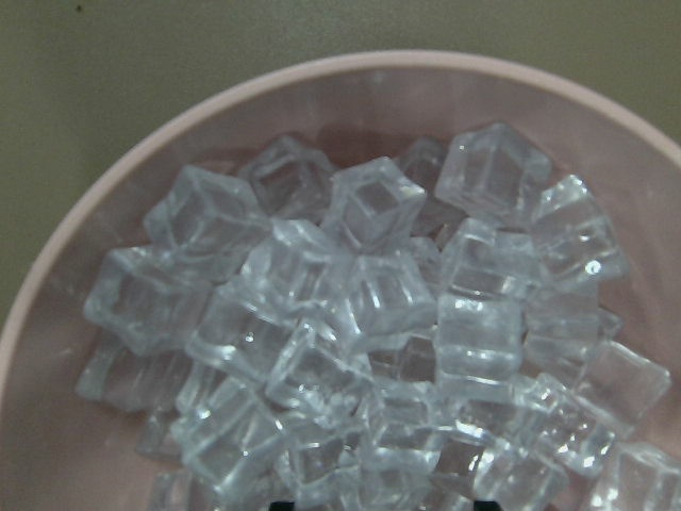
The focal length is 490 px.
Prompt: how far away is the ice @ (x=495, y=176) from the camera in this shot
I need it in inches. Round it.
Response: 6

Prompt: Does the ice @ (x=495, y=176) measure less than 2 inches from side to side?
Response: yes

